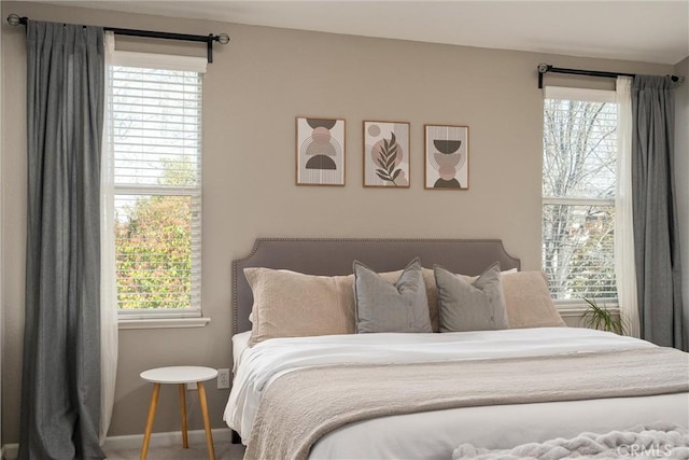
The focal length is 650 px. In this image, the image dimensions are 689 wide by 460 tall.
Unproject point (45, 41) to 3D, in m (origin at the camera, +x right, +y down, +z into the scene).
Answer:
(-1.57, -0.99, 3.44)

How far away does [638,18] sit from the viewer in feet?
12.8

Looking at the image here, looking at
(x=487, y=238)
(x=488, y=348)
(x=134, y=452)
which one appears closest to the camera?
(x=488, y=348)

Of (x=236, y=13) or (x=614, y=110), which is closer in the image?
(x=236, y=13)

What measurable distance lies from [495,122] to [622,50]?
40.2 inches

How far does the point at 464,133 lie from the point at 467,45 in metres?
0.56

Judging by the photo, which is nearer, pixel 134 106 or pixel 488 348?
pixel 488 348

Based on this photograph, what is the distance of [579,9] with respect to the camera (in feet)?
12.3

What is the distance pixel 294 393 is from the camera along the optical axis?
7.29ft

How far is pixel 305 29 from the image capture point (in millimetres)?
3936

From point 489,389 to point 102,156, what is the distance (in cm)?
243

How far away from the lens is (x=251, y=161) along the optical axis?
384cm

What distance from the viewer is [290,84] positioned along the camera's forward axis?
3.91m

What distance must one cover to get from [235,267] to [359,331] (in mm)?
924

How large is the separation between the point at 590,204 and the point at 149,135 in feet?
9.69

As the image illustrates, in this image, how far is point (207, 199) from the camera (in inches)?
149

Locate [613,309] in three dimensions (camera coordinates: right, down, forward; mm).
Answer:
(1849, 548, 4504)

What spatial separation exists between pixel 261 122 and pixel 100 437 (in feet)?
6.43

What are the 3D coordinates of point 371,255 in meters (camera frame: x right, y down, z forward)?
(0.17, 0.16, 3.96)

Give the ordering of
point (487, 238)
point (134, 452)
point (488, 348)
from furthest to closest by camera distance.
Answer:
point (487, 238) > point (134, 452) > point (488, 348)

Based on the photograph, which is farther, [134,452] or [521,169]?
[521,169]

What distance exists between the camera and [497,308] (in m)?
3.43

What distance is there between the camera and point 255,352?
3.00 m
